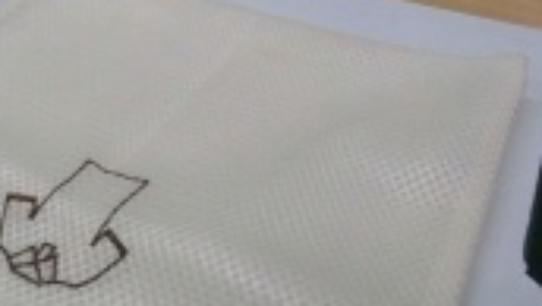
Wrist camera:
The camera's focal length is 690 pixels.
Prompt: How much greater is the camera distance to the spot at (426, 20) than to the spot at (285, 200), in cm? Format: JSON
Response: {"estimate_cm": 11.9}

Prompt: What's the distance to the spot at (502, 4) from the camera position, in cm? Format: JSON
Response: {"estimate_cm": 45.6}

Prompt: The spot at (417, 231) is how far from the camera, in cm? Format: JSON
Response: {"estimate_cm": 27.9}

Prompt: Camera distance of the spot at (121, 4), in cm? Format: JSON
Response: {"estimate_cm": 40.6}

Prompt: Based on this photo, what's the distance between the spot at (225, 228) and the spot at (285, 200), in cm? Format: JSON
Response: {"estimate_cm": 2.9}

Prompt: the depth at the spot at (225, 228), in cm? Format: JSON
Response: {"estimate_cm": 27.5}

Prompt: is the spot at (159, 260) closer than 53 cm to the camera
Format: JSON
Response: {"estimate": true}

